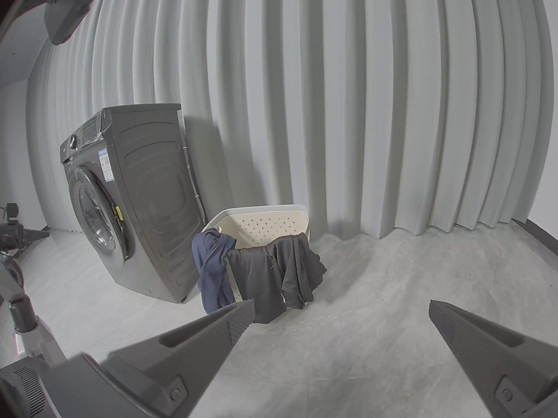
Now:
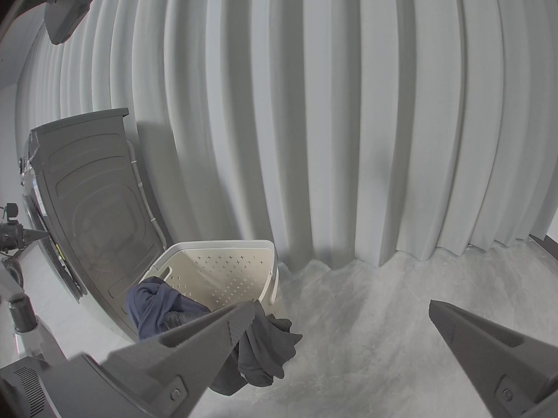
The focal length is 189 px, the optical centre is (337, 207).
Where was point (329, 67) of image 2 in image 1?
[344, 83]
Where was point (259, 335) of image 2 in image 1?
[302, 256]
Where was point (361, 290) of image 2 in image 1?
[366, 254]
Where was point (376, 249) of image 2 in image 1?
[378, 223]
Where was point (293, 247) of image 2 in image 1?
[312, 220]
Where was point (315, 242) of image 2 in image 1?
[329, 218]
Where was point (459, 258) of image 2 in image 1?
[447, 234]
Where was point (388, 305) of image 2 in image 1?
[388, 264]
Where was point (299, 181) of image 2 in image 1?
[319, 166]
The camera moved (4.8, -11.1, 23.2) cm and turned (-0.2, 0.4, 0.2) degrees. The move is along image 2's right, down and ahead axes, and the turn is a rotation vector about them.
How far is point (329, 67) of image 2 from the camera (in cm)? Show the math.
Same point in image 1: (344, 83)
Lens distortion: too large to triangulate
Depth ≈ 52.5 cm
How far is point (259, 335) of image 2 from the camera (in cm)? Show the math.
Same point in image 1: (302, 256)
Lens distortion: too large to triangulate
Depth ≈ 31.4 cm
